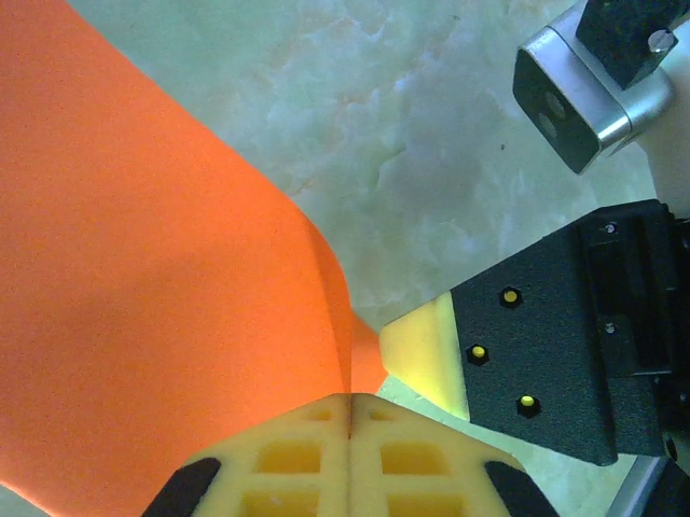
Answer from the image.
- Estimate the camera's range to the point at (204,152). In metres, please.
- 0.140 metres
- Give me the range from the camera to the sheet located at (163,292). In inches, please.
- 5.0 inches
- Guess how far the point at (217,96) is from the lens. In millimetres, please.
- 147 millimetres
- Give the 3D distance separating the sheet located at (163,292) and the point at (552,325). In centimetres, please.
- 11.0 centimetres
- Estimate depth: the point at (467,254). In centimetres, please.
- 19.9 centimetres
